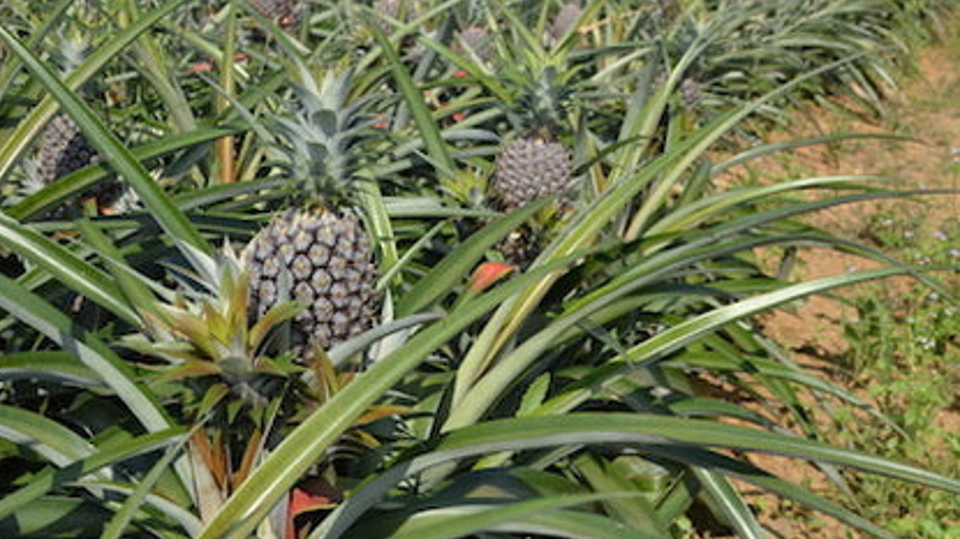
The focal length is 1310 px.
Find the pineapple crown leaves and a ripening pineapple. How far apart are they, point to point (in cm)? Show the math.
Pineapple crown leaves: pixel (220, 343), depth ≈ 115.7 cm
Ripening pineapple: pixel (318, 223), depth ≈ 130.4 cm
Offset in the image plane ≈ 12.1 cm
Depth offset = 130.4 − 115.7 = 14.7 cm
Straight-line distance = √(offset in the image plane² + depth offset²) = √(12.1² + 14.7²) = 19.0 cm
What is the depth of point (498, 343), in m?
1.425
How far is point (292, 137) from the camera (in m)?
1.451
